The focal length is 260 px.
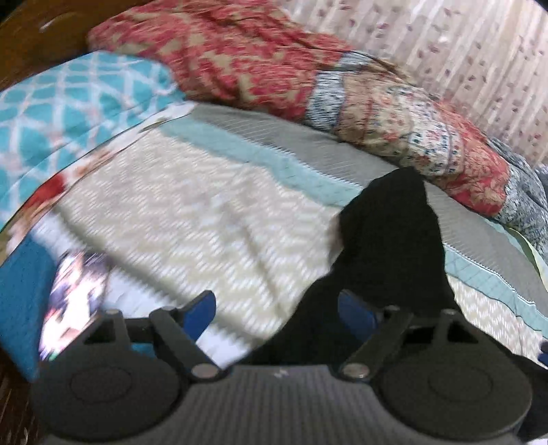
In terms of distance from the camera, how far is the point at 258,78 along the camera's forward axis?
53.6cm

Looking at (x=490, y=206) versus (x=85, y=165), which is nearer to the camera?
(x=85, y=165)

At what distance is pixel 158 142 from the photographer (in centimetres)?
41.8

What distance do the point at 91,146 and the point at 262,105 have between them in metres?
0.394

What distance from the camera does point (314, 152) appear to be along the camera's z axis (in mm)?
519

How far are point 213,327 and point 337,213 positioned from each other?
270 millimetres

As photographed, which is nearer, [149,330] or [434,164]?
[149,330]

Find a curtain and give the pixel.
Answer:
[462, 45]

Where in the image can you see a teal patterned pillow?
(69, 103)

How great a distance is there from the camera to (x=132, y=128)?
42.6 centimetres

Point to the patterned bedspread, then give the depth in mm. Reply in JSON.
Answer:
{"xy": [206, 212], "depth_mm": 331}

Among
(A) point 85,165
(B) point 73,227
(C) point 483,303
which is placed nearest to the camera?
(B) point 73,227

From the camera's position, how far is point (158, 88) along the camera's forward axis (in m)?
0.471

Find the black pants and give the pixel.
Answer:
[390, 240]

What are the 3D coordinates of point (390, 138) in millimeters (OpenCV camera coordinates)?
(268, -233, 545)

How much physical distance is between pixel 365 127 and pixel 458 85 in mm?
876

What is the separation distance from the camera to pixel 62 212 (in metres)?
0.257

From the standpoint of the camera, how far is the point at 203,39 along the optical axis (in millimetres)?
521

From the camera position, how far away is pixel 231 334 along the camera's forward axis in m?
0.233

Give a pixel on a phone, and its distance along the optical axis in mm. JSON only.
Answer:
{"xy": [75, 294], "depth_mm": 203}

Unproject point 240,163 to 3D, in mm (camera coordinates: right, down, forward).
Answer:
(-70, -124, 430)
